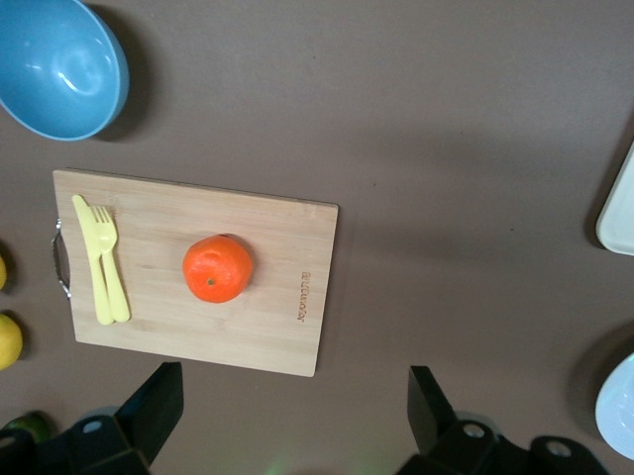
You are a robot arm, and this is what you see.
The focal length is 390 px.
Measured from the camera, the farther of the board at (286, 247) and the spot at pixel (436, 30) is the board at (286, 247).
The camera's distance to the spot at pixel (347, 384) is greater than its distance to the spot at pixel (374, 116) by 5.0 inches.
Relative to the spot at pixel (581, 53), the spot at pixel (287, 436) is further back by 8.0 inches.
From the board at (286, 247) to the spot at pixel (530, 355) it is 13.8 inches.
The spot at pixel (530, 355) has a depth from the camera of 19.7 inches.
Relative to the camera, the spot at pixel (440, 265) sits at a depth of 18.3 inches.
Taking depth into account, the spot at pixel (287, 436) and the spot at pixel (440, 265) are 13.7 inches apart.
